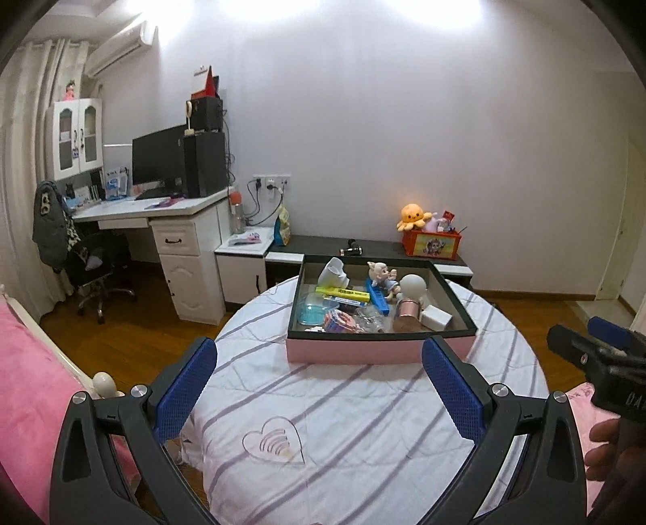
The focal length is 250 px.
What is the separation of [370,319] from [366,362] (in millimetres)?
89

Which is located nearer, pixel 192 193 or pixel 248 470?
pixel 248 470

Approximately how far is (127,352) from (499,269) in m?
2.651

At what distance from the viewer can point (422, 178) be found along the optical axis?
1390 mm

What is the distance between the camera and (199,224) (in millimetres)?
1157

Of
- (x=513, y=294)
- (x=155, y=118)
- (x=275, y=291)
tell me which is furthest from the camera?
(x=513, y=294)

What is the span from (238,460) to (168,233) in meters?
1.229

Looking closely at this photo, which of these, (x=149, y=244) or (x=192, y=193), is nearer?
(x=192, y=193)

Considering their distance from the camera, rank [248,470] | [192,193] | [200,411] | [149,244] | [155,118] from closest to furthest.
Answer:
[248,470], [200,411], [192,193], [155,118], [149,244]

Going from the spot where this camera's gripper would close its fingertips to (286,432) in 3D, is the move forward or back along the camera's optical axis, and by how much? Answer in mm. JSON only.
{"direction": "forward", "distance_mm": 104}

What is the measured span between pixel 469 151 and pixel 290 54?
128.2 cm

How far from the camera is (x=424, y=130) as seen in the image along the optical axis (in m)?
1.252

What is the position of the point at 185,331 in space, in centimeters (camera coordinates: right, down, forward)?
(-80.6, 40.5, 134.1)

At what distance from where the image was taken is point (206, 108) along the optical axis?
1070 mm

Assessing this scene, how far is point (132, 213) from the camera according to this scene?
43.53 inches

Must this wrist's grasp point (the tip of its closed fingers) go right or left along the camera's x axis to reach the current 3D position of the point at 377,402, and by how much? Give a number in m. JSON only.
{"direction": "right", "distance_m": 0.077}

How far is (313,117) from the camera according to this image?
1304mm

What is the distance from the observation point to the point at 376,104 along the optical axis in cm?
122.6

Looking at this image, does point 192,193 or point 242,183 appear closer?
point 192,193

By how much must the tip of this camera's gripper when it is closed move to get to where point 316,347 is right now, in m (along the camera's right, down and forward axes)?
(0.000, 0.074, 0.190)

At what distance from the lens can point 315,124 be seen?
1324 mm

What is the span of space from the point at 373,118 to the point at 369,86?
21.2 cm

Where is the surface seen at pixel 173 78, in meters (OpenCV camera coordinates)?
(-1.055, -1.376, 1.202)

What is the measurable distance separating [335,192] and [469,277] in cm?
96.4

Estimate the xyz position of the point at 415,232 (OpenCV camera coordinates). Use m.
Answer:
(0.558, -0.191, 1.328)

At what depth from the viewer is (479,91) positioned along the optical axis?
1.053 meters

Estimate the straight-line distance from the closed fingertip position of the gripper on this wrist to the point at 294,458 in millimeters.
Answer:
187
